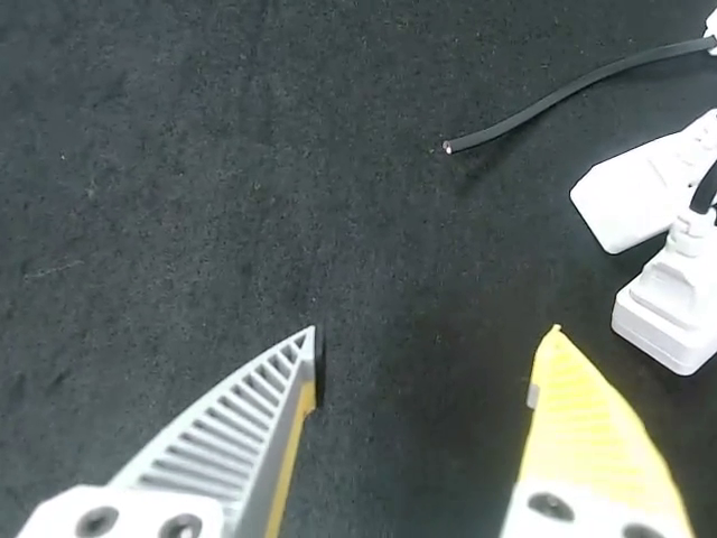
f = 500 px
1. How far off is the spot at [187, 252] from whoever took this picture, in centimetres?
The depth is 17.7 cm.
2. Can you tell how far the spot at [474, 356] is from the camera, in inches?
It's roughly 6.6 in from the lens.
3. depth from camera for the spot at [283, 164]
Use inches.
Its depth is about 7.4 in.
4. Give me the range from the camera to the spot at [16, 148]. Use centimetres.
Roughly 18.8 cm from the viewpoint.
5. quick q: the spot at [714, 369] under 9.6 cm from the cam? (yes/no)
no
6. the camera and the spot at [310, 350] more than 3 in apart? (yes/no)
yes
